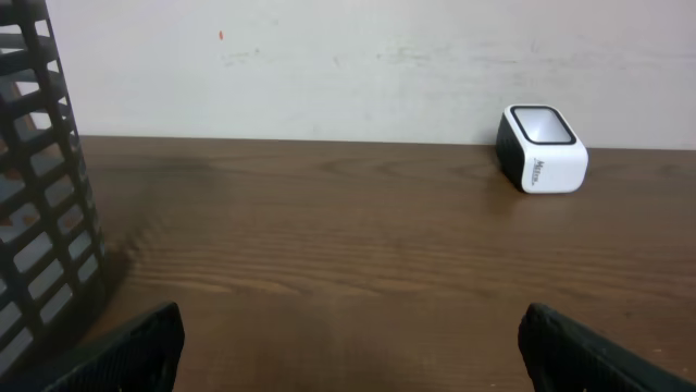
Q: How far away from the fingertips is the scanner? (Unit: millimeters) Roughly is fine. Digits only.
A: 441
